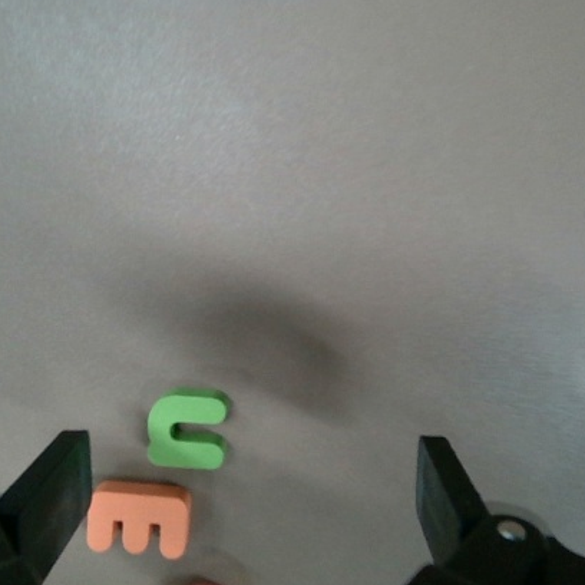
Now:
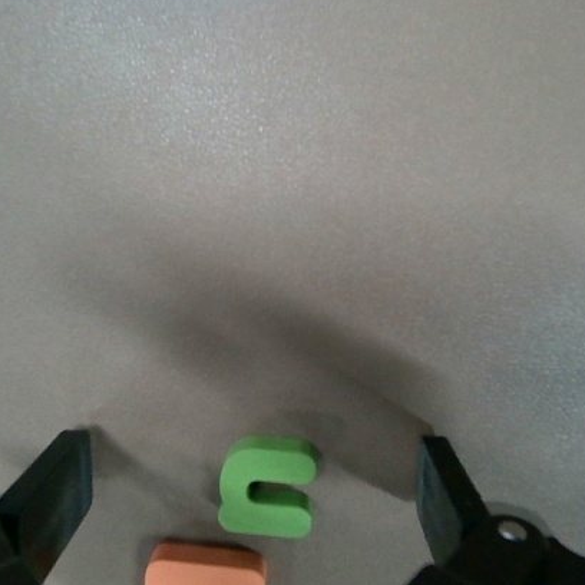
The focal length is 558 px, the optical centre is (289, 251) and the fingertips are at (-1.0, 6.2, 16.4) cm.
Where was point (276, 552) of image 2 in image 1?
[196, 482]
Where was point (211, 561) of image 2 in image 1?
[144, 491]
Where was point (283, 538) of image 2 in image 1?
[200, 469]
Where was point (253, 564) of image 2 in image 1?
[178, 493]
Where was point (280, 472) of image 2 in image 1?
[196, 414]
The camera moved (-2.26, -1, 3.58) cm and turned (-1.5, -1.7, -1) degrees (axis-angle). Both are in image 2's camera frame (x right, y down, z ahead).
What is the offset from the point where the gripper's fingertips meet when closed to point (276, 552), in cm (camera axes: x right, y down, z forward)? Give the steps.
In image 1: (196, 482)
Lens distortion: small
Without the rotation = (196, 482) rotated by (1.5, 1.7, 1) degrees = (210, 463)
Parallax in y = 463 − 552 = -89 px
Pixels from centre = 463 − 251 = 212 px
Depth = (focal length × move down − pixels from centre × move ahead) / parallax = (558 × (-1) − 212 × 3.58) / (-89) = (-558 − 758.96) / (-89) = -1316.96 / (-89) = 14.8 cm
Right of the camera = (x − centre x) × depth / focal length = (276 − 289) × 14.8 / 558 = -0.3 cm
Down from the camera = (y − centre y) × depth / focal length = (552 − 251) × 14.8 / 558 = 8.0 cm
Offset = (right, down, depth) − fingertips = (-0.3, 8.0, 14.8) − (-1.0, 6.2, 16.4) = (0.7, 1.8, -1.6) cm
Between the fingers? maybe
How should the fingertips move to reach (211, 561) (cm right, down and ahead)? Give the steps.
In image 1: (144, 491)
Lens distortion: small
Without the rotation = (144, 491) rotated by (1.5, 1.7, 1) degrees = (159, 470)
Parallax in y = 470 − 561 = -91 px
Pixels from centre = 470 − 251 = 219 px
Depth = (focal length × move down − pixels from centre × move ahead) / parallax = (558 × (-1) − 219 × 3.58) / (-91) = (-558 − 784.02) / (-91) = -1342.02 / (-91) = 14.7 cm
Right of the camera = (x − centre x) × depth / focal length = (211 − 289) × 14.7 / 558 = -2.1 cm
Down from the camera = (y − centre y) × depth / focal length = (561 − 251) × 14.7 / 558 = 8.2 cm
Offset = (right, down, depth) − fingertips = (-2.1, 8.2, 14.7) − (-1.0, 6.2, 16.4) = (-1.1, 2.0, -1.7) cm
Between the fingers? no
